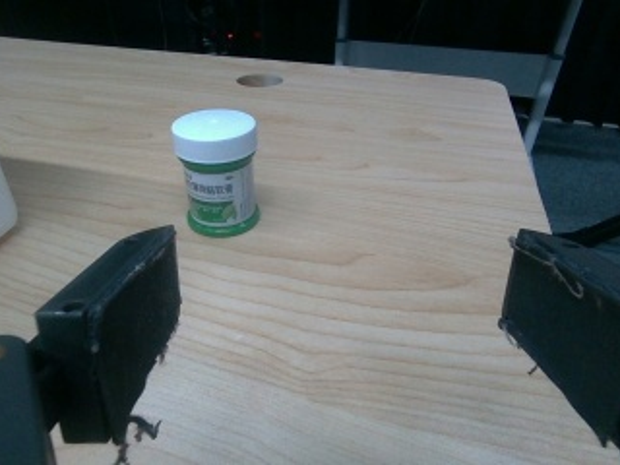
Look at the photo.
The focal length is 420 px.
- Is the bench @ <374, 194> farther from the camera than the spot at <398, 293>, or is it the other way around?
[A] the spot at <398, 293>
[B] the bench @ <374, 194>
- [B] the bench @ <374, 194>
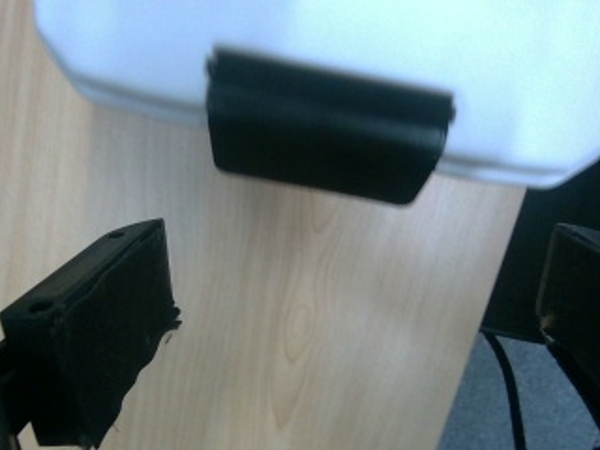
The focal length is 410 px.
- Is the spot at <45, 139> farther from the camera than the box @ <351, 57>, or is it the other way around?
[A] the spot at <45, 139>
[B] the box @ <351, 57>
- [A] the spot at <45, 139>
